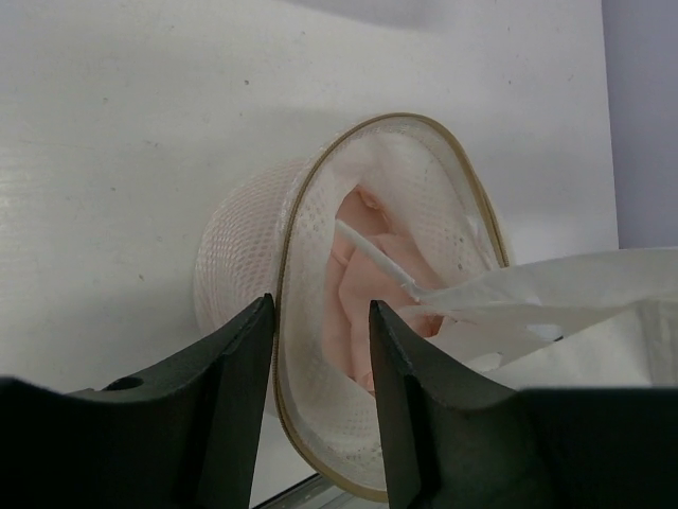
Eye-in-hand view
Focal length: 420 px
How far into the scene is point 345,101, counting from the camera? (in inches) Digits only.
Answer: 12.8
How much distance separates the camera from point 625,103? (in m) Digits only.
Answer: 0.647
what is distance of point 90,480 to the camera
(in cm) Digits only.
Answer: 4.6
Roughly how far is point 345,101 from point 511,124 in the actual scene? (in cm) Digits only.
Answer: 23.8
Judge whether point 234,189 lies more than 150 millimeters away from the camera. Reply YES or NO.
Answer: YES.
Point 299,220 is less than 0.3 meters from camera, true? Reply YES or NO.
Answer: YES.
